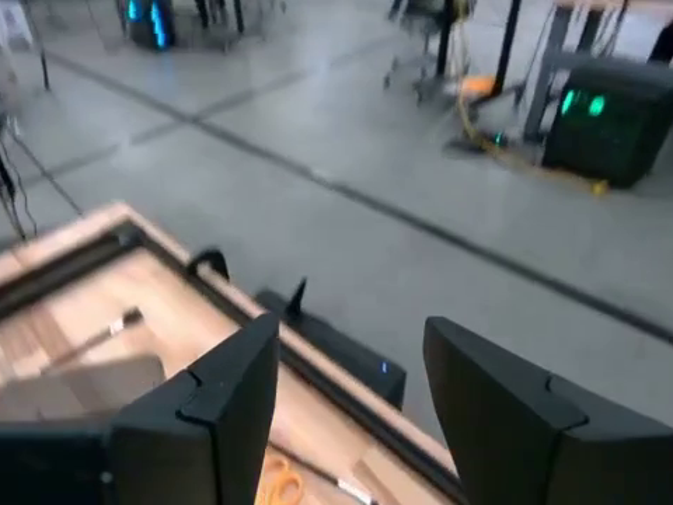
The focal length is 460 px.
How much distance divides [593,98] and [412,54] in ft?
7.989

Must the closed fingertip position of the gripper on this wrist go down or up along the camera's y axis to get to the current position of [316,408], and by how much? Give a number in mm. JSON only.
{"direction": "down", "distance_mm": 178}

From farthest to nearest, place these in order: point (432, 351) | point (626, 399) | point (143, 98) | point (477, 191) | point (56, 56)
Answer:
1. point (56, 56)
2. point (143, 98)
3. point (477, 191)
4. point (626, 399)
5. point (432, 351)

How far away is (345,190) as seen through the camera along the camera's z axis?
2676 millimetres

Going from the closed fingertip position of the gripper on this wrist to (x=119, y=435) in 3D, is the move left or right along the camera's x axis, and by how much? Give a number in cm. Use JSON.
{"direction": "left", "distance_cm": 2.2}

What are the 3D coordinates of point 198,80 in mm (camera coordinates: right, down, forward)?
(-1290, -1601, 4168)

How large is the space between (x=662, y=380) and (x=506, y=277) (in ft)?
2.201

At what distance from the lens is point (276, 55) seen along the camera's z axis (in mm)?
4666

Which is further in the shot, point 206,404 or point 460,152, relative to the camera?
point 460,152

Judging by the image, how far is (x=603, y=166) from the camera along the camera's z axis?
2.599 m

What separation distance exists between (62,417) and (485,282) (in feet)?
5.942

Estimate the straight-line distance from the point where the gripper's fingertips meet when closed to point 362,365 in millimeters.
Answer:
972

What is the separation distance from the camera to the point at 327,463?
51.7 centimetres

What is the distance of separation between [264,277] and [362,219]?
658 mm

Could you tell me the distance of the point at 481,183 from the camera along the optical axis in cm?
270.7

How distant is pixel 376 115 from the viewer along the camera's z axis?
3468mm

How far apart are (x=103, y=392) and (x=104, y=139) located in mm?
3220

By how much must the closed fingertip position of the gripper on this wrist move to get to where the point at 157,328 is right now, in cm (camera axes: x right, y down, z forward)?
(-27.6, 9.7, 56.3)

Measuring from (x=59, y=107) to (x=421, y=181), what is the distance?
3.199m

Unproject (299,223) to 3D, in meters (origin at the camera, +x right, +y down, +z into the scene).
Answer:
(-0.201, -0.153, 2.419)

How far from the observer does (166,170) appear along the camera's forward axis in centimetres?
289.0

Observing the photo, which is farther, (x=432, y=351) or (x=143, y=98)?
(x=143, y=98)

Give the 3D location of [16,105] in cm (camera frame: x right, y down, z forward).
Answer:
(-283.9, -130.0, 384.7)

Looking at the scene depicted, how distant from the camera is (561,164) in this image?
2.754 meters

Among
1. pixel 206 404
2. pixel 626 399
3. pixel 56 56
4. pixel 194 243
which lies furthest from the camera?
pixel 56 56

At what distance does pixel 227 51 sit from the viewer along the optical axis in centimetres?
481.1

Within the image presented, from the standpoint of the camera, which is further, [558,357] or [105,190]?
[105,190]
